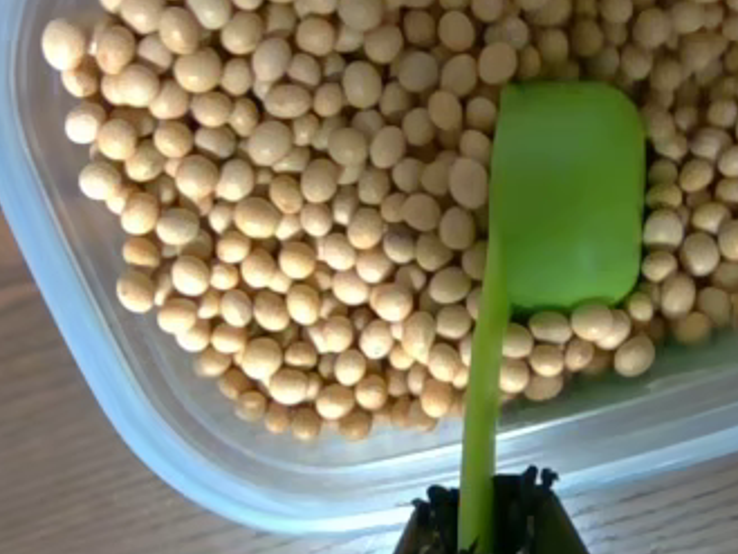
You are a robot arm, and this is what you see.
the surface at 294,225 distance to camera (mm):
133
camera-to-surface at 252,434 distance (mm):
136
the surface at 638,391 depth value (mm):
125
